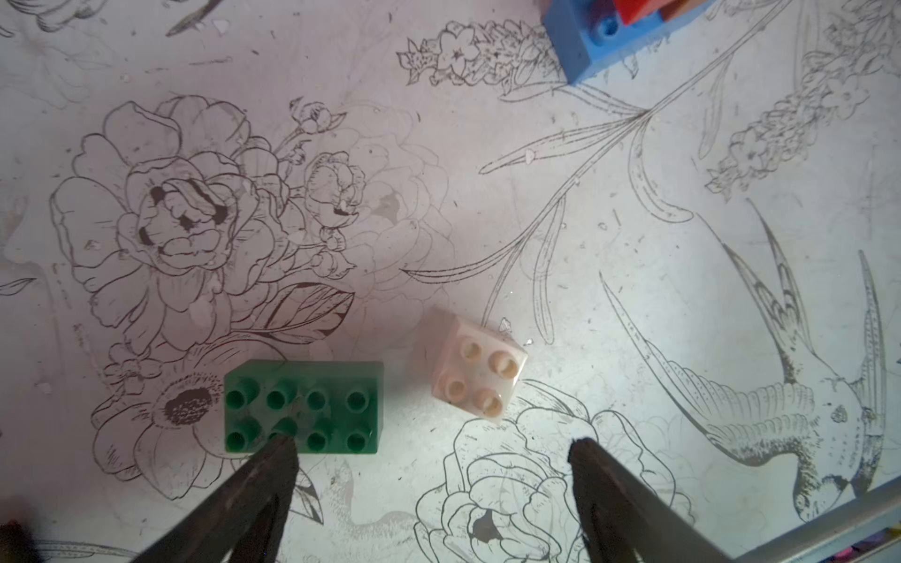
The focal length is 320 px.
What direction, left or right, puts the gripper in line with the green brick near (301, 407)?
left
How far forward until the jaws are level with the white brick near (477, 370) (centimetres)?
approx. 3.9 centimetres
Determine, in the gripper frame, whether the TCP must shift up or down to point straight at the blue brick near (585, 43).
up
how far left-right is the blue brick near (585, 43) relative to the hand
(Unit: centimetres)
right 6.0 centimetres
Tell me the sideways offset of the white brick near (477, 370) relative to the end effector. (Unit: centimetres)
right 1.7 centimetres
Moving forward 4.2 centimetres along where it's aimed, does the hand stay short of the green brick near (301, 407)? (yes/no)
no
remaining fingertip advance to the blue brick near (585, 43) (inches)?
approx. 3.6 inches
